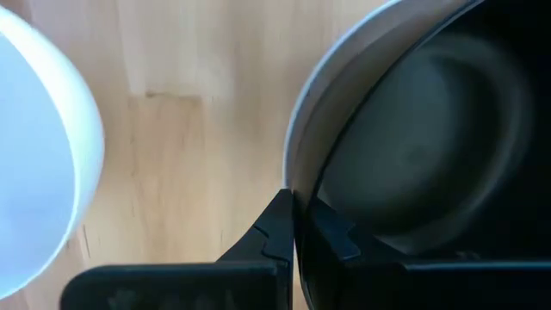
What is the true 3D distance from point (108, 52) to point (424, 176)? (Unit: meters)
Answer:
0.186 m.
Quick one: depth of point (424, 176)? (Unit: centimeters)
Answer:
14.3 cm.
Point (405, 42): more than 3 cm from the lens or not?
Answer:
Yes.
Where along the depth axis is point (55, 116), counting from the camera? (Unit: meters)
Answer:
0.159 m.
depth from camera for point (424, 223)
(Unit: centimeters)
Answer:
14.8 cm.
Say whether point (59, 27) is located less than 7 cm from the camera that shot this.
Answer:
No.
